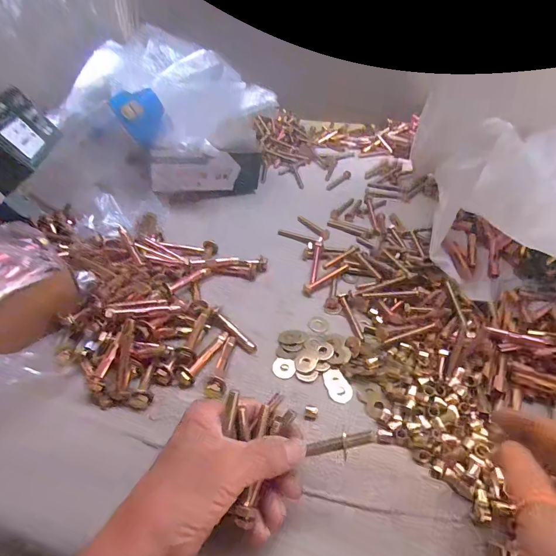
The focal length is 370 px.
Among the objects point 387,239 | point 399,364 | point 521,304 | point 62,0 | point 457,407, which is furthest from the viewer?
point 62,0

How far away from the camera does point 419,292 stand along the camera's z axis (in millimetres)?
393

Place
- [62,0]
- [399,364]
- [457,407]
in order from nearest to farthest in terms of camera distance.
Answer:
[457,407]
[399,364]
[62,0]

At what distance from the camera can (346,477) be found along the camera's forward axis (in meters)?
0.272

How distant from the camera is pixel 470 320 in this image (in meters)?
0.363

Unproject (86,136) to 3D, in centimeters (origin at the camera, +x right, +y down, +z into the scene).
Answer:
(-25.5, -18.8, 48.8)

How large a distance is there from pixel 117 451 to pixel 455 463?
0.299m

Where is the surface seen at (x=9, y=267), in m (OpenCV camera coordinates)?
(-0.232, -0.009, 0.316)

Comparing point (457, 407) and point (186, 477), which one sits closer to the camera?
point (186, 477)

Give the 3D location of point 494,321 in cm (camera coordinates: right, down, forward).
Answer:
(21.9, 4.4, 37.1)

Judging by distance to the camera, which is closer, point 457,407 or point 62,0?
point 457,407

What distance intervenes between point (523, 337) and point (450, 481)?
6.09 inches

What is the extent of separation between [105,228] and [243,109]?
24.9 centimetres

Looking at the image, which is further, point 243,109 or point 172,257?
point 243,109

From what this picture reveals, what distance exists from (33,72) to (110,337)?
0.506 meters

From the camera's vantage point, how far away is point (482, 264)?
1.392 ft

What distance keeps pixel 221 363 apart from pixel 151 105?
328 millimetres

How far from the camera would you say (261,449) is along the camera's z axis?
22.3cm

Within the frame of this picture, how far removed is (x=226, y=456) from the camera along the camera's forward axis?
0.213m

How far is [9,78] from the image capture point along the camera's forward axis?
1.729ft

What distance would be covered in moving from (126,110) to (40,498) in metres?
0.414

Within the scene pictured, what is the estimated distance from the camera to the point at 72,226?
1.473 feet

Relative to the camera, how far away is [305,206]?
0.578m
